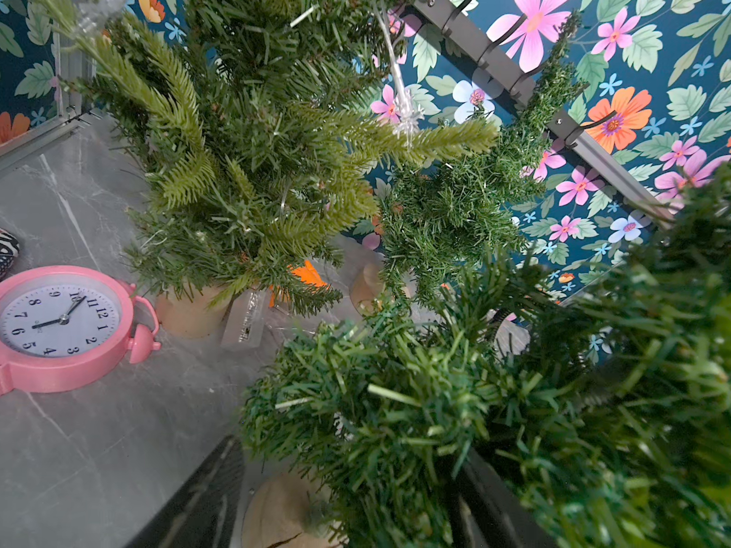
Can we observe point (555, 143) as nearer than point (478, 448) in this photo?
No

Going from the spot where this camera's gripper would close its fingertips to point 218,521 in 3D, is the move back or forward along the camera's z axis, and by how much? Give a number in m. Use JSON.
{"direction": "back", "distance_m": 0.032}

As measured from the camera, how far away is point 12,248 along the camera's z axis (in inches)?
10.91

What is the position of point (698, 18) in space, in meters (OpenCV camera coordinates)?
(0.503, -0.363, 0.500)

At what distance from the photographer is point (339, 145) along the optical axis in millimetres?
192

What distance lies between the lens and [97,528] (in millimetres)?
219

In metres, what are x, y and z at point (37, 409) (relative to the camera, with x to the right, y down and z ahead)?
(-0.274, 0.106, 0.239)

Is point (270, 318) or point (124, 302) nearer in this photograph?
point (124, 302)

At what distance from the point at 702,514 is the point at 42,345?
401 mm

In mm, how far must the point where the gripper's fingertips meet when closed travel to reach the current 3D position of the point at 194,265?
163

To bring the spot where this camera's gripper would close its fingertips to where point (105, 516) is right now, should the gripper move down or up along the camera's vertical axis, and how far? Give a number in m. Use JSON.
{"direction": "down", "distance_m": 0.126}

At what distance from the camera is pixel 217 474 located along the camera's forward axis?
7.0 cm

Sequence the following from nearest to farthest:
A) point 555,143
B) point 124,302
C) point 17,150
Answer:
point 124,302
point 17,150
point 555,143

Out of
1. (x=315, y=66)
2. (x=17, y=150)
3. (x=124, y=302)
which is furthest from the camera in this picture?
(x=17, y=150)

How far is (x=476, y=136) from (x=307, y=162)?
0.099 metres

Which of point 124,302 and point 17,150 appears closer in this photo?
point 124,302

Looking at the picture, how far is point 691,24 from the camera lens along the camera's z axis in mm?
504

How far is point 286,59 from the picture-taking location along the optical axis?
0.182m

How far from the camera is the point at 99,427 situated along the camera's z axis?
25.5 centimetres

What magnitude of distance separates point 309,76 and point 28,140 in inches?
18.30

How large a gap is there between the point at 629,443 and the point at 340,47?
0.716ft

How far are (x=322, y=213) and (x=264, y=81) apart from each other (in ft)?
0.269

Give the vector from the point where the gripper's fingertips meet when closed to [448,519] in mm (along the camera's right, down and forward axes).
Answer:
(29, 15, -6)

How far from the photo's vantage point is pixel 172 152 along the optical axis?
6.63 inches

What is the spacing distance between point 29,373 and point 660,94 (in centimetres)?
92.9

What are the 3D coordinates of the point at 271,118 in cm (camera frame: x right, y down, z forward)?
(-5.7, -8.7, 18.0)

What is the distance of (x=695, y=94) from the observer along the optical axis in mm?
569
